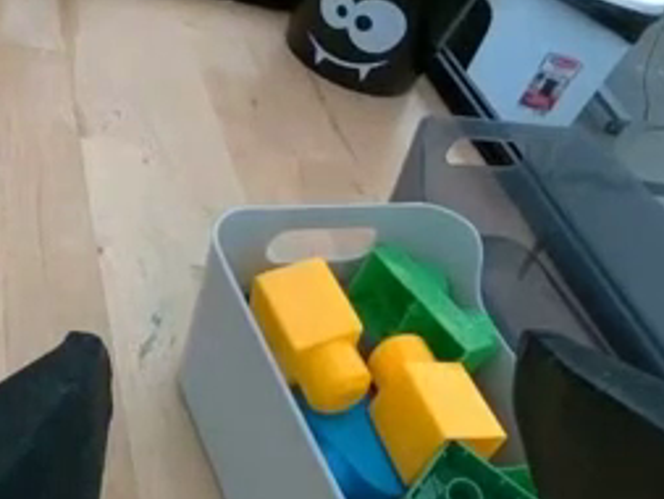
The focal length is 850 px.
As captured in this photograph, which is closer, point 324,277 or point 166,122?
point 324,277

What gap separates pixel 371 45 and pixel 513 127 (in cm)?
14.4

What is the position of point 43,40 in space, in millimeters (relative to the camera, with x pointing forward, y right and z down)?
(529, -187, -135)

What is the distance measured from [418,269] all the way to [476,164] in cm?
14.7

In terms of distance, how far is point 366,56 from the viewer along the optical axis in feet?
2.019

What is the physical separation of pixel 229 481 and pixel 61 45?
32.9 centimetres

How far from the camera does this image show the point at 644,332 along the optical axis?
50.2 cm

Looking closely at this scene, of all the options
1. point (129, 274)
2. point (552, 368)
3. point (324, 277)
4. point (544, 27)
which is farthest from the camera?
point (544, 27)

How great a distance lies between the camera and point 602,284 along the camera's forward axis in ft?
1.718

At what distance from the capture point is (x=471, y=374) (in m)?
0.380

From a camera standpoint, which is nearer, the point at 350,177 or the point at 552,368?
the point at 552,368

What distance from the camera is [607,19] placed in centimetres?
210.5

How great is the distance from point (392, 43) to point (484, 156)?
133 millimetres

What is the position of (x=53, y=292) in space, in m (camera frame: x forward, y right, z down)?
(0.380, -0.129, 0.020)

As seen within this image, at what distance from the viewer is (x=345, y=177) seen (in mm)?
546

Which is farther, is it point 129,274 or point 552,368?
point 129,274

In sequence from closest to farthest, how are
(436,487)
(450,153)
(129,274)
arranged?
(436,487)
(129,274)
(450,153)

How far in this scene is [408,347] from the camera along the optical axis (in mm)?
355

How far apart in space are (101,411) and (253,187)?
40.6 centimetres

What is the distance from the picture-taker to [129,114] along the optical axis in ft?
1.663

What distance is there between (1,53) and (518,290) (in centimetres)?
34.8

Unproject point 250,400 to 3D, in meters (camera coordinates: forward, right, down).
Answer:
(0.311, -0.030, 0.055)

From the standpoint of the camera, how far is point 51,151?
17.84 inches
